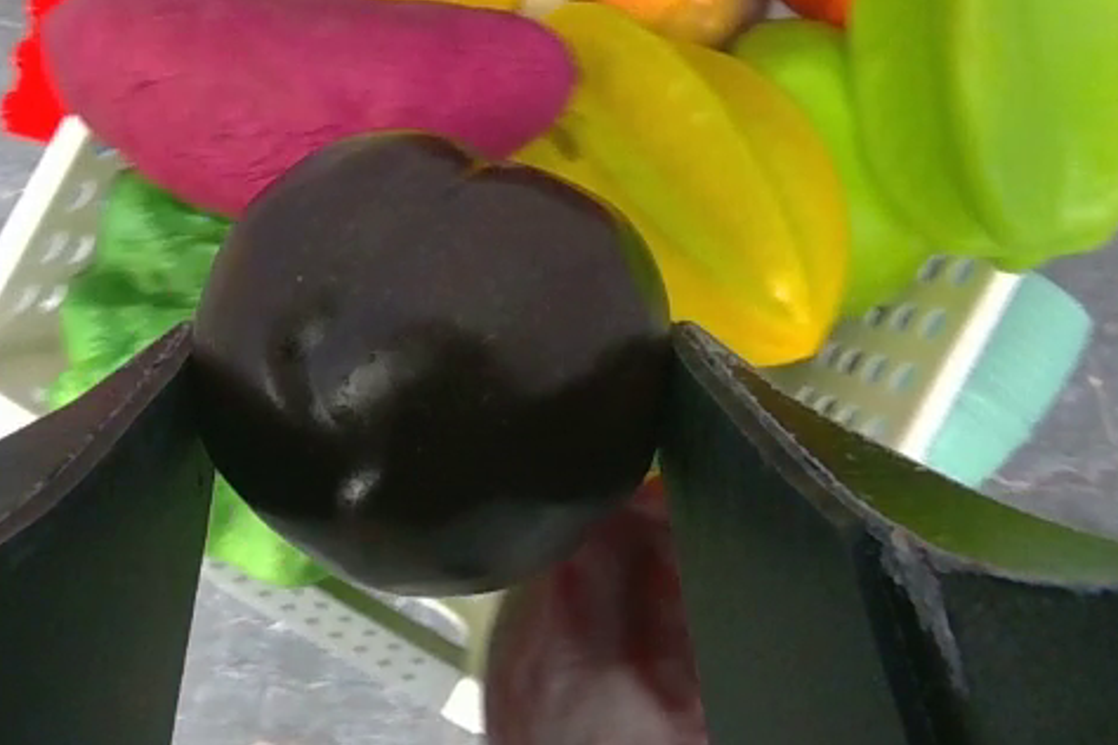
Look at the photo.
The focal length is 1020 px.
Prompt: Would turning the camera to the right make the basket seen at x=883, y=376 drift toward the edge of the frame?
Response: no

Prompt: To centre the basket seen at x=883, y=376 in a zoomed-in view, which direction should the view window pan, right or left?
Response: right

